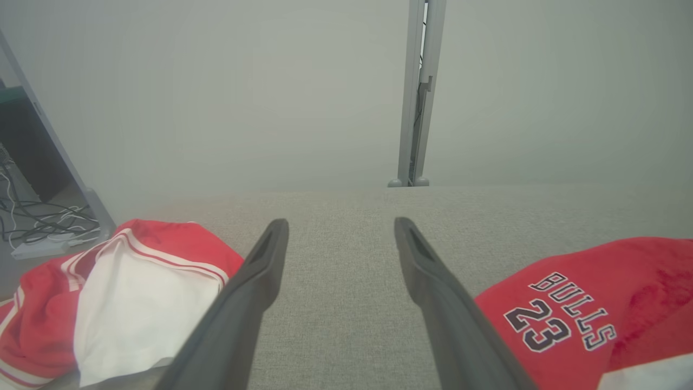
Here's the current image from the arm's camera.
In the depth comparison of the surface at [402, 39] and the surface at [133, 360], the closer one is the surface at [133, 360].
Between the surface at [468, 336] and the surface at [309, 336], the nearer to the camera turns out to be the surface at [468, 336].
The distance from the camera to the surface at [346, 106] comes out to 25.1 inches.
The Euclidean distance from the surface at [133, 360] to the surface at [346, 106] measures 23.5 inches.
The camera sees the surface at [247, 122] at a depth of 26.1 inches.
